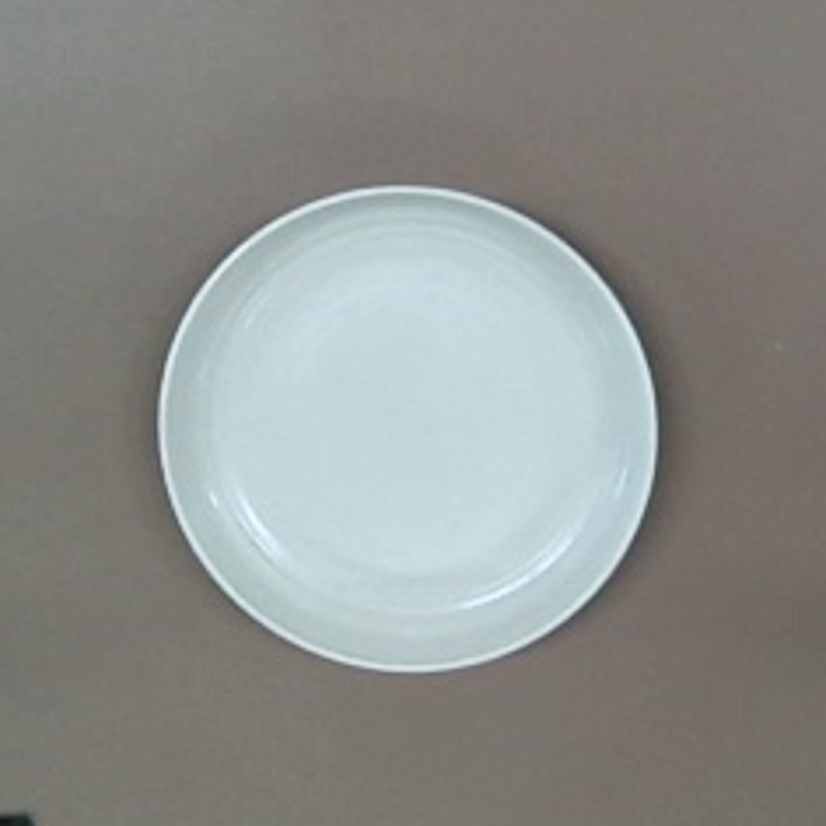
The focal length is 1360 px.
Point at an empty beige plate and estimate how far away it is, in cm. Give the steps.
Location: (414, 428)
Opposite edges: (159, 430), (659, 430)
Size in pixels = 659 - 159 = 500 px
Actual size ≈ 20.0 cm
Distance from the camera = focal length * actual size / size in pixels = 1360 * 20.0 / 500 = 54.4 cm
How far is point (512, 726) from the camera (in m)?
0.585
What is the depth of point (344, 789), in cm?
59.1
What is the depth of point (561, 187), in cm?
54.5
